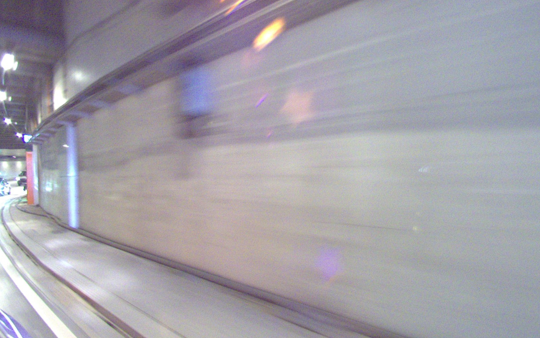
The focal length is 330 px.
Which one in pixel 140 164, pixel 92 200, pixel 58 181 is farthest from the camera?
pixel 58 181

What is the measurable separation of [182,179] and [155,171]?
864 mm

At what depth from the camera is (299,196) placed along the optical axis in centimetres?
332

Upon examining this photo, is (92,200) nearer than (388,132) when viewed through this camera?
No

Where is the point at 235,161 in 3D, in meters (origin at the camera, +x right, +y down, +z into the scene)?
(-0.42, -0.08, 3.98)

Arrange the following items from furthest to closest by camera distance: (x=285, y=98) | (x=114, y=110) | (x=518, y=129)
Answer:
(x=114, y=110)
(x=285, y=98)
(x=518, y=129)

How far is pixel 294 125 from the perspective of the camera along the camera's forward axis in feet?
10.9

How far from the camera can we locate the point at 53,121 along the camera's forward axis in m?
10.1

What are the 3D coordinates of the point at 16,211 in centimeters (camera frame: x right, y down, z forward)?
(-1106, 181, 1436)

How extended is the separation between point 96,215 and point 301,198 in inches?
238

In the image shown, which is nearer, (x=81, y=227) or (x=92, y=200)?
(x=92, y=200)

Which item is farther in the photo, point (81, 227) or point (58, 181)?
point (58, 181)

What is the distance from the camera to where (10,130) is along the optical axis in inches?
1005

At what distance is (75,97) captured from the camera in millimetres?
8887

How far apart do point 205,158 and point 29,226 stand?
27.7 ft

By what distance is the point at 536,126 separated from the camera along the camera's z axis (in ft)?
6.70

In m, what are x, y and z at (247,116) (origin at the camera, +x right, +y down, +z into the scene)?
(-0.26, -0.60, 3.83)

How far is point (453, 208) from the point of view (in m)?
2.35

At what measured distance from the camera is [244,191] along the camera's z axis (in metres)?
3.87

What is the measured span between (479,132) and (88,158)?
26.8ft

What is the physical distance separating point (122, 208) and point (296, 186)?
440 cm

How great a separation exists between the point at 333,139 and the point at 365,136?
0.34m

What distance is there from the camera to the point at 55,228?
899 centimetres
